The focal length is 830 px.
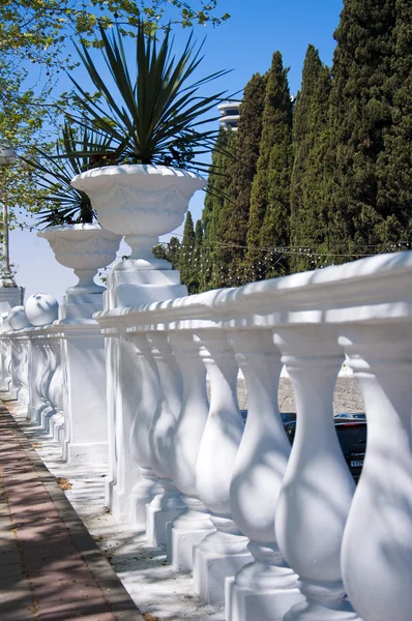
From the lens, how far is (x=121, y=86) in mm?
4605

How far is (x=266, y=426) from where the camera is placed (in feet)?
7.87

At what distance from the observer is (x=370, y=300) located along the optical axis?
1.62 meters

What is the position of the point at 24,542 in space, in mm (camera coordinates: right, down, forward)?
(-822, 1051, 3742)

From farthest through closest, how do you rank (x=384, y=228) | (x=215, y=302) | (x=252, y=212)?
(x=252, y=212), (x=384, y=228), (x=215, y=302)

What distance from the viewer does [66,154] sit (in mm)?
4605

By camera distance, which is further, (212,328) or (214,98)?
(214,98)

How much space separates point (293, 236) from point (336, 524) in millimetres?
30684

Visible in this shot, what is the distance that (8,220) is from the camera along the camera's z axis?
843 inches

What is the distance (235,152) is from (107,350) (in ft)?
110

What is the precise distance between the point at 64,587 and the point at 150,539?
79 centimetres

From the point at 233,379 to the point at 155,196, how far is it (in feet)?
5.60

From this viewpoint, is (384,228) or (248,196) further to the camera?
(248,196)

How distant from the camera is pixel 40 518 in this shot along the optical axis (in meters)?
4.22

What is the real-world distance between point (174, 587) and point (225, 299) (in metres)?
1.33

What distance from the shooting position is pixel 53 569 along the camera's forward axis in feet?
10.9

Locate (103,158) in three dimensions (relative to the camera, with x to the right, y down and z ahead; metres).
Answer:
(-0.60, -0.89, 4.83)

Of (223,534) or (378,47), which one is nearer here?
(223,534)

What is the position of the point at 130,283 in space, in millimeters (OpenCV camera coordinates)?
(-397, -145, 4375)

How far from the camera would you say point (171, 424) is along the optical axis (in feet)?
11.5

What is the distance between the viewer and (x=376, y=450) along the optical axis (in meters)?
1.68

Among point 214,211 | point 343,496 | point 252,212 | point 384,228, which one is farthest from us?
point 214,211

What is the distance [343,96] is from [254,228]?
10980mm
